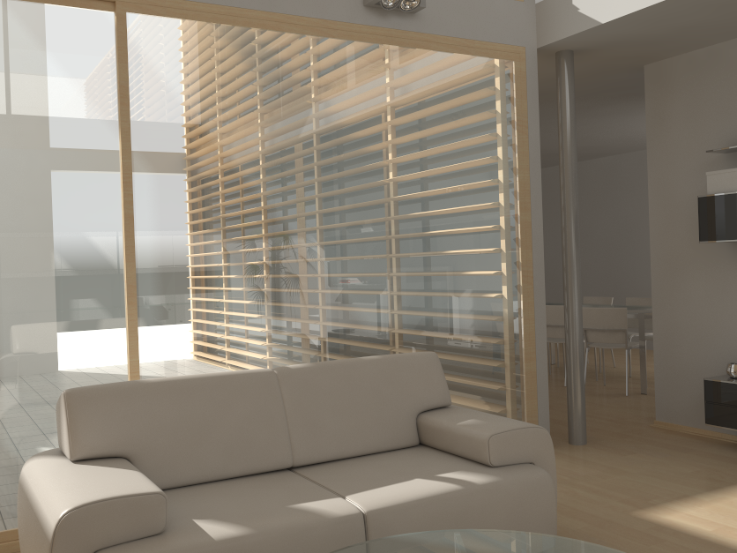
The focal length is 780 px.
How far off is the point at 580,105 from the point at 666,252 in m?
2.11

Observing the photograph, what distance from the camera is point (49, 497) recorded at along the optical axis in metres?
2.61

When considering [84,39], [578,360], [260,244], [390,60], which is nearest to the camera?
[84,39]

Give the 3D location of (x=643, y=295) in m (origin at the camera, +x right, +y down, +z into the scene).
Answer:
(3.74, 0.25, 10.70)

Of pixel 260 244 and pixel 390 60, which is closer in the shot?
pixel 260 244

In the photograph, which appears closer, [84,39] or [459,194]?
[84,39]

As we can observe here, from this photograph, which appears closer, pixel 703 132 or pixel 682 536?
pixel 682 536

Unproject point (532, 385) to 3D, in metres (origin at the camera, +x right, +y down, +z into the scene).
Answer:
(1.10, 0.73, 5.24)

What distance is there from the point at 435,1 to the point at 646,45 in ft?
5.06

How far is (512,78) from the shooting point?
5.17 meters

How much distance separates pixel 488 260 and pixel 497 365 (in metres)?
0.68

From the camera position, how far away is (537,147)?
527 cm

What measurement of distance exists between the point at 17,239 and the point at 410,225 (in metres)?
2.21

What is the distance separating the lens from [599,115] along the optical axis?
7846 millimetres

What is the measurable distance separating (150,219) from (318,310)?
1.07 meters

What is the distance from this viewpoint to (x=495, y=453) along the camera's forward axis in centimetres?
326

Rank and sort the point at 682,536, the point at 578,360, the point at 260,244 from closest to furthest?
the point at 682,536
the point at 260,244
the point at 578,360

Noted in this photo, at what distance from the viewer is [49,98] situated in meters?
3.75

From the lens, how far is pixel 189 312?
4.07 m

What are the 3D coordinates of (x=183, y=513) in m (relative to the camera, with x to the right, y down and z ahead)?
(-0.65, 0.84, 2.77)

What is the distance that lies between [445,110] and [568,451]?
93.7 inches

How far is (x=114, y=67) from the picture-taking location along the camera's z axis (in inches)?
154

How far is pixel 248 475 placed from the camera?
325 centimetres
